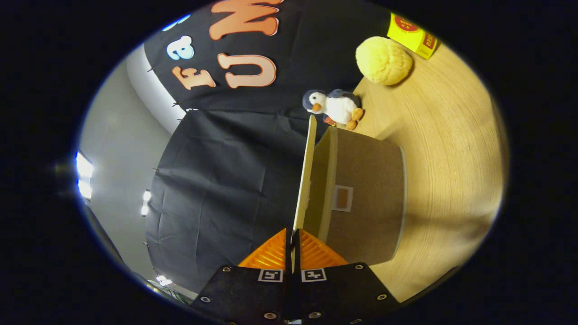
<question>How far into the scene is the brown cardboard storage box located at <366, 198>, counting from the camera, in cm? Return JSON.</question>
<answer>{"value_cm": 19.5}</answer>
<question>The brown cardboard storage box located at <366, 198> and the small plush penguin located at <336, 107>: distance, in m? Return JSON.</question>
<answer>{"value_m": 0.383}</answer>
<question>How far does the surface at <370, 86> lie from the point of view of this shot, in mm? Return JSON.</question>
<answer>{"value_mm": 386}</answer>
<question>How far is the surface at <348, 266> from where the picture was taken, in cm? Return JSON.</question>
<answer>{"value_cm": 6.5}</answer>
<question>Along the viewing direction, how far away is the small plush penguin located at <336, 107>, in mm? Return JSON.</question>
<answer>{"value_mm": 447}</answer>
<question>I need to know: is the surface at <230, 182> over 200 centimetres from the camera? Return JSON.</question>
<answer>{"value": false}</answer>
